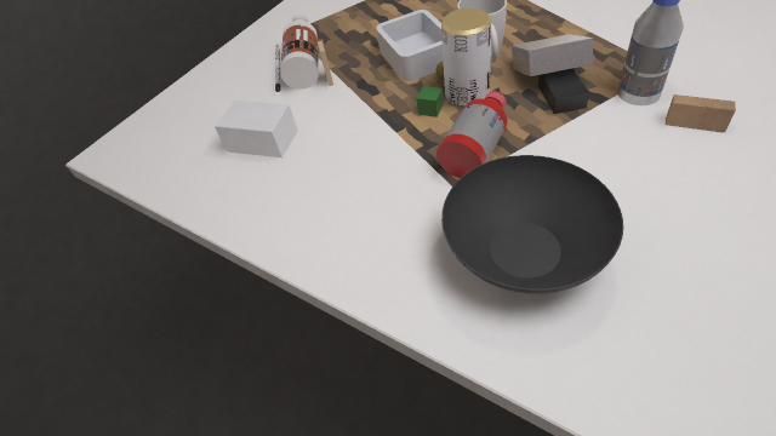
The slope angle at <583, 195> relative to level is 54 deg.
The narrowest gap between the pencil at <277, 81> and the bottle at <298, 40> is 1.6 centimetres.
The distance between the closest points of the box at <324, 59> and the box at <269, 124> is 11.1 centimetres.
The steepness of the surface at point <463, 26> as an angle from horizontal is 2 deg.
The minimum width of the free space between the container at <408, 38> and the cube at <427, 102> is 6.1 centimetres.
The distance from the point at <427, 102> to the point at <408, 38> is 20.7 centimetres.
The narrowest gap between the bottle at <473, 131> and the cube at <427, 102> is 5.0 centimetres.
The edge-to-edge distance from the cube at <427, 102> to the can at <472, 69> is 0.8 centimetres.
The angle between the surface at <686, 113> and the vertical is 0 deg.
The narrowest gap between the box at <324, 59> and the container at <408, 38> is 9.5 centimetres.
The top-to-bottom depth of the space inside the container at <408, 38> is 3.6 centimetres.
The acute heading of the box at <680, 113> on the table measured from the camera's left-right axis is 22 deg.
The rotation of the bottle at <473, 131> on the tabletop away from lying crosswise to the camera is 62 deg.
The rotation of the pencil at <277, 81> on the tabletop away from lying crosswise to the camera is 81 deg.
